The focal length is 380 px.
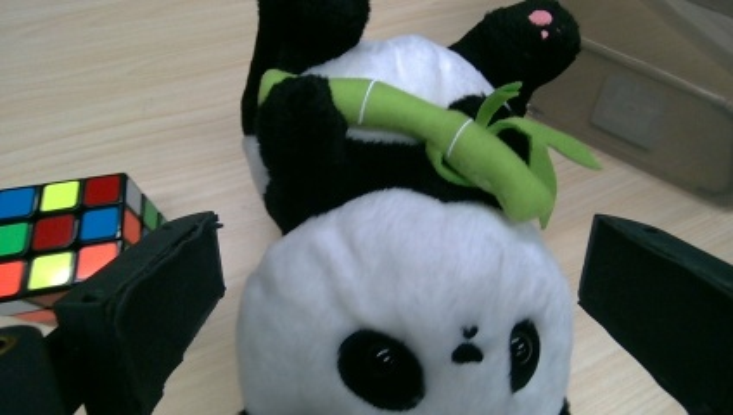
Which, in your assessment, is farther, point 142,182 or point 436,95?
point 142,182

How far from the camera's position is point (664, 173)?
27.9 cm

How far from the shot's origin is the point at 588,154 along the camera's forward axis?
135 mm

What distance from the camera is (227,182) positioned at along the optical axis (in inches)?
9.86

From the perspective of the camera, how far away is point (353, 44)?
16.9 centimetres

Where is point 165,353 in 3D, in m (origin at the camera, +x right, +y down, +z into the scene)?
(-0.036, 0.026, 0.067)

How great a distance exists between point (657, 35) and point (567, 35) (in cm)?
8.6

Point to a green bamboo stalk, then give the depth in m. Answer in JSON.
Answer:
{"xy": [433, 130], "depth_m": 0.140}

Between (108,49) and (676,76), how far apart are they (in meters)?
0.404

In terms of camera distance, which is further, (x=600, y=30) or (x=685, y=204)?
(x=685, y=204)

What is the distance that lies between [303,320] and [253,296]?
0.086 ft

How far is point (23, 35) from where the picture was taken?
0.301 metres

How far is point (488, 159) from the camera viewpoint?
5.18 inches

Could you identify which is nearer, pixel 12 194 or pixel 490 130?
pixel 490 130

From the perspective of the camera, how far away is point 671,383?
2.58 inches

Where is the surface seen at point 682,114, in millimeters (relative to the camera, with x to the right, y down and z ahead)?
(199, -59, 235)

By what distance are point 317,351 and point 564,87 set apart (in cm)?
25.1

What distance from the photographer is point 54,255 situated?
161 mm
